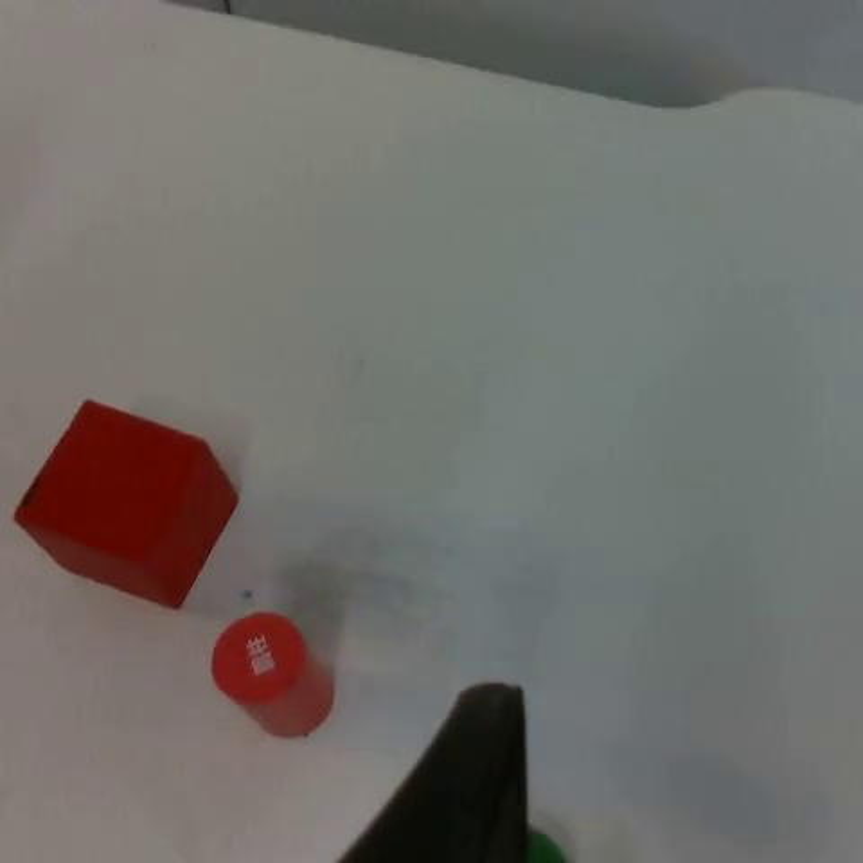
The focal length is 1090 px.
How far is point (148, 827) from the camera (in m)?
0.376
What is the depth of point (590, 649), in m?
0.415
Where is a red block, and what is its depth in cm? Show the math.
Position in the image: (130, 504)
Endpoints: (48, 457), (211, 546)
Span in pixels = √((211 - 48)² + (546 - 457)²) = 186 px
Real span ≈ 6.5 cm
Depth = focal length · real span / span in pixels = 1090 · 6.5 / 186 = 38.1 cm
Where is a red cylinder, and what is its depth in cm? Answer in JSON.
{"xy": [265, 669], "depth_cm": 34.3}
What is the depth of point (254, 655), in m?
0.344
